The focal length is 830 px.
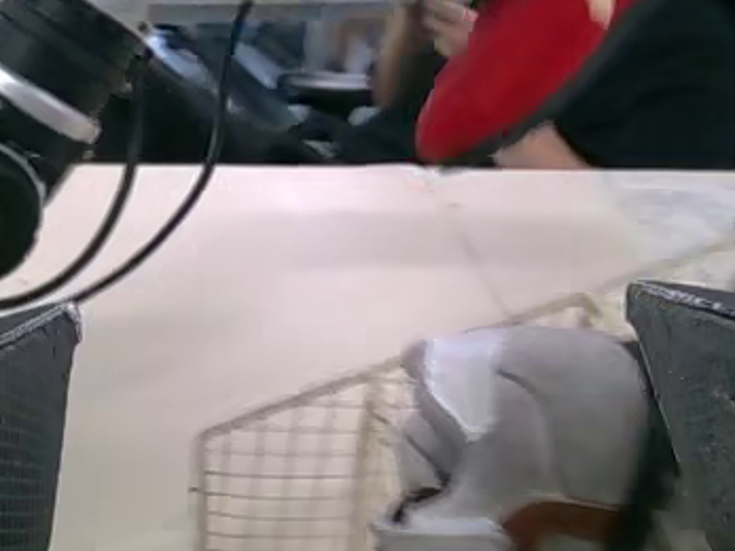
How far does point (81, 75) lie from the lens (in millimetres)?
325

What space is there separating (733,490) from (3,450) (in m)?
0.070

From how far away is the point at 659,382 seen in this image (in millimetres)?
100

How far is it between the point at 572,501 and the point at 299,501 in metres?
0.254

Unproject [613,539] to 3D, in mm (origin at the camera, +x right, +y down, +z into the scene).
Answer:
(59, 63, 203)

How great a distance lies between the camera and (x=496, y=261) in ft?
2.221

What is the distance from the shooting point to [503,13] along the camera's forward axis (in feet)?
1.067

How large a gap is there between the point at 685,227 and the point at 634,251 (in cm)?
8.6

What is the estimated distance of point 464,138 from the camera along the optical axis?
0.328m

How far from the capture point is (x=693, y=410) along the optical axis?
9.1 cm

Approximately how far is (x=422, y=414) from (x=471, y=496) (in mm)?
24

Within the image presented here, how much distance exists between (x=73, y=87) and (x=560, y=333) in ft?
0.720

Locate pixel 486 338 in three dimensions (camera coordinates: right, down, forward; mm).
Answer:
(29, 16, 213)

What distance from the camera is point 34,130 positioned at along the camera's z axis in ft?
1.045

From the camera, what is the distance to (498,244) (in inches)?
27.62

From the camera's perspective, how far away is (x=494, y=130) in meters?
0.324

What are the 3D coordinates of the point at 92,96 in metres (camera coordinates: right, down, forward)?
(-0.113, -0.073, 0.332)
